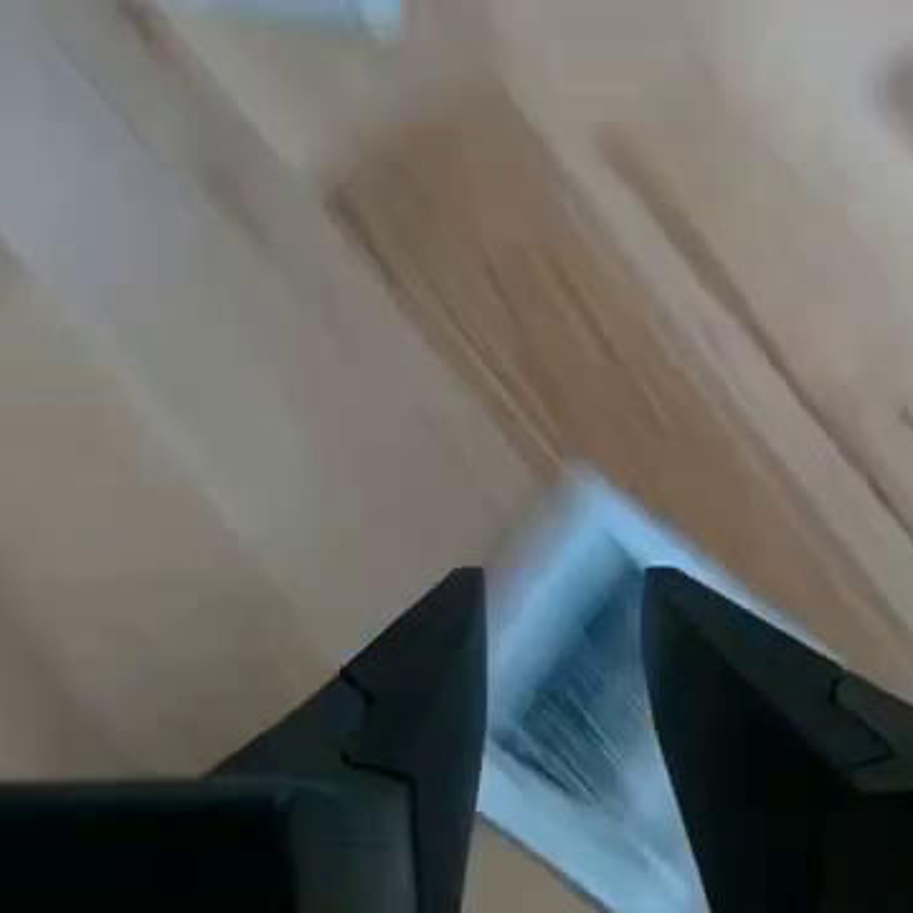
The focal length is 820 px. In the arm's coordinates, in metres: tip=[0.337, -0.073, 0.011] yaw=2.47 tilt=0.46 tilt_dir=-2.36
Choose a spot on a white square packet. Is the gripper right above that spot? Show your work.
White square packet: pixel (564, 665)
Going straight down, the gripper lands at: (555, 590)
Gap right in the picture ~ 0.002 m
Gap up in the picture ~ -0.012 m
Picture right, in the arm's axes = (cos(yaw), sin(yaw)) = (cos(2.47), sin(2.47)) = (-0.783, 0.622)
Picture up, in the arm's axes = (-sin(yaw), cos(yaw)) = (-0.622, -0.783)
Move = gap right * picture right + gap up * picture up = 0.002 * (-0.783, 0.622) + (-0.012) * (-0.622, -0.783) = (0.006, 0.011) m
New position = tip + move = (0.337, -0.073) + (0.006, 0.011) = (0.343, -0.062) m
Length of the move = sqrt(0.006**2 + 0.011**2) = 0.013 m
Lined up (within 0.02 m)? 0.013 < 0.02, so yes
